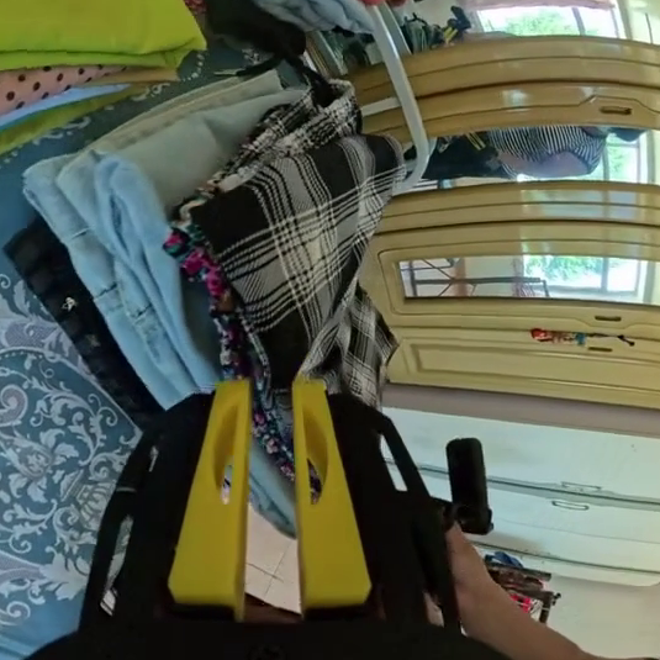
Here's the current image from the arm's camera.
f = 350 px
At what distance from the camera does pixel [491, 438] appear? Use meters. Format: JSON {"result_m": 1.31}
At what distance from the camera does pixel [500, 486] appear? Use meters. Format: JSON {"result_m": 1.49}
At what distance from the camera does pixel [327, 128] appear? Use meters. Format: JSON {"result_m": 0.22}
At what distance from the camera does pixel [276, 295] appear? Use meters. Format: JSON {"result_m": 0.16}
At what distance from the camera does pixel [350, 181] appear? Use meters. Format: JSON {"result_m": 0.20}
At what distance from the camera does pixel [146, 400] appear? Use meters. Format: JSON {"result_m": 0.26}
